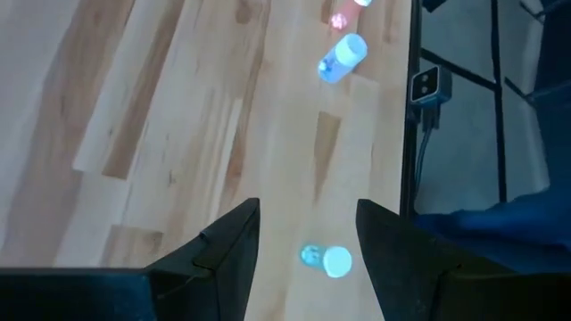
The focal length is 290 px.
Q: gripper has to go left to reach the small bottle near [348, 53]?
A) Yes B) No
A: B)
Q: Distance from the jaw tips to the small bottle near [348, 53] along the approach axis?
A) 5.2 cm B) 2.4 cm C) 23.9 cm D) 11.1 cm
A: C)
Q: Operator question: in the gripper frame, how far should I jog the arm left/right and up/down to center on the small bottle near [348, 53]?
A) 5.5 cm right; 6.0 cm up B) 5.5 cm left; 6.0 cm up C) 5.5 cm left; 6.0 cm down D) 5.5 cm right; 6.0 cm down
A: A)
